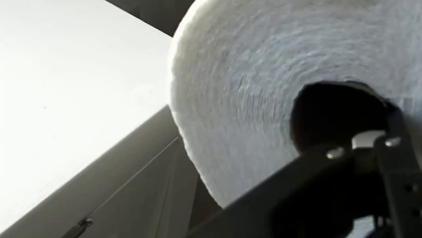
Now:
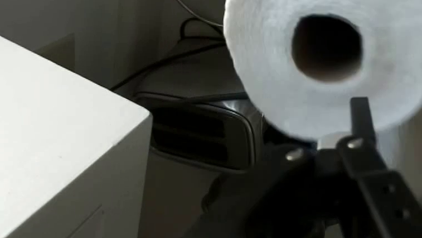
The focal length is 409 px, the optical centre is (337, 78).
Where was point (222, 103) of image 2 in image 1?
hidden
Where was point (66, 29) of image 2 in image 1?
[133, 1]
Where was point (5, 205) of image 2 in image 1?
[113, 120]
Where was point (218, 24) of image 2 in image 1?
hidden
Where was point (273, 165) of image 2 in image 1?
on the gripper
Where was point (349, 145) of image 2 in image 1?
on the gripper
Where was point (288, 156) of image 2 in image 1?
on the gripper
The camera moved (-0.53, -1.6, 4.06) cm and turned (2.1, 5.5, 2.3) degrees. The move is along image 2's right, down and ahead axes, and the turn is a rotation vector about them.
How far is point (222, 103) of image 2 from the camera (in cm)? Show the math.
Same point in image 1: hidden, so can't triangulate
Estimated depth ≈ 60.6 cm
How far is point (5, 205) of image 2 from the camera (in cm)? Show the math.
Same point in image 1: (113, 120)
Lens distortion: small
Without the rotation = (113, 120) rotated by (-2.1, -5.5, -2.3) degrees = (60, 149)
Disparity in y = 149 - 205 = -56 px
Pixels from centre = 149 - 78 = 71 px
Depth = (focal length · move down - pixels from centre · move ahead) / disparity = (409 · (-1.6) - 71 · 4.06) / (-56) = (-654.4 - 288.26) / (-56) = -942.66 / (-56) = 16.8 cm
